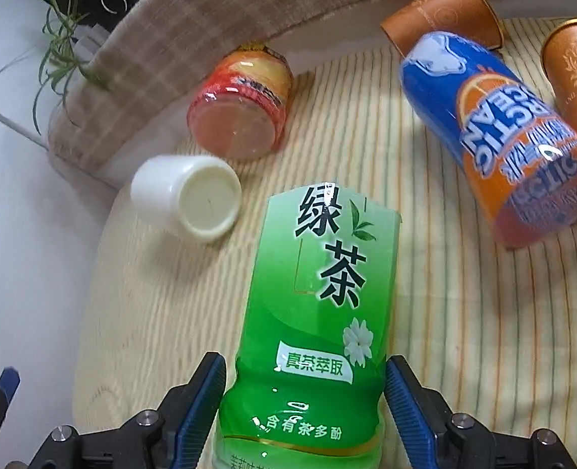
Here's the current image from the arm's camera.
distance pixel <151, 213> to the blue-and-orange cup near <505, 138>: 258 mm.
the blue-and-orange cup near <505, 138> vs the white cup near <188, 197> nearer: The blue-and-orange cup.
the green tea-label cup near <314, 329> distance from the white cup near <188, 197>: 163 mm.
camera distance pixel <421, 96> minus pixel <317, 460>: 74 mm.
distance the red cup near <244, 103> to pixel <317, 460>: 236 mm.
